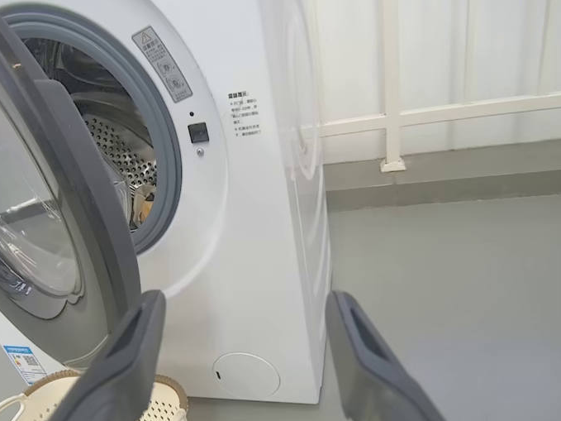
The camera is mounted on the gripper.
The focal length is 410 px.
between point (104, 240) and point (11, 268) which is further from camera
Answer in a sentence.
Between point (104, 240) and point (11, 268), the more distant from the lens is point (11, 268).
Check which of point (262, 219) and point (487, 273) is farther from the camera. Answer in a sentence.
Of point (262, 219) and point (487, 273), the more remote from the camera is point (487, 273).
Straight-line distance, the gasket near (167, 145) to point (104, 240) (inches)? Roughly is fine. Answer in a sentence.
Point (104, 240) lies at a distance from the gasket near (167, 145) of about 8 in.
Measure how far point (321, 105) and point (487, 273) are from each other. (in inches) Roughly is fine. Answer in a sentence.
The real-world distance between point (321, 105) and point (487, 273) is approximately 23 in.
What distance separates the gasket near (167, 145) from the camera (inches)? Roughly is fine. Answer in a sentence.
The estimated depth of the gasket near (167, 145) from the camera is 18 in.
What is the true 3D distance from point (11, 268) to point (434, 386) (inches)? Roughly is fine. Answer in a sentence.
The direct distance between point (11, 268) and point (434, 386) works out to 25 in.
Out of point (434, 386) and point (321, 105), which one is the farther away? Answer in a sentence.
From the camera's viewpoint, the farther of point (434, 386) and point (321, 105) is point (321, 105).
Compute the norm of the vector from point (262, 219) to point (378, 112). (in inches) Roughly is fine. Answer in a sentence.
From point (262, 219) to point (378, 112) it is 31 in.
